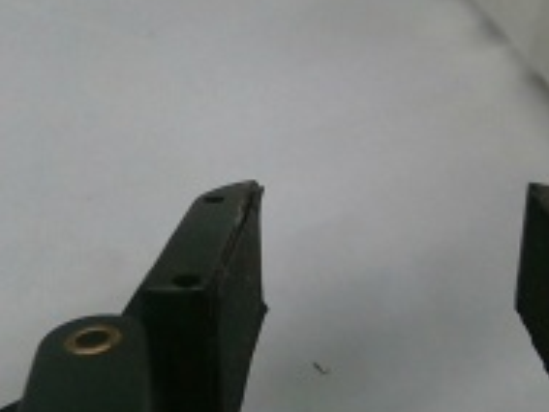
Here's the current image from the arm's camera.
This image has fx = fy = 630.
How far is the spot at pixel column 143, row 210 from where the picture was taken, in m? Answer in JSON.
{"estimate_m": 0.169}
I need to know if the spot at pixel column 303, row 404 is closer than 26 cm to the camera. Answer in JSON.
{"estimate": true}
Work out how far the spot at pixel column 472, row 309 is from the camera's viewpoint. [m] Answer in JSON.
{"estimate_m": 0.149}
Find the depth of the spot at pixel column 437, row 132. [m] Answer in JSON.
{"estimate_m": 0.177}
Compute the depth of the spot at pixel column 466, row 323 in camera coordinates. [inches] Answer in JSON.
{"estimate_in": 5.8}
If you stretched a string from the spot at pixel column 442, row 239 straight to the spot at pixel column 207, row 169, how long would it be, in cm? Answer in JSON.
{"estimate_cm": 6.6}
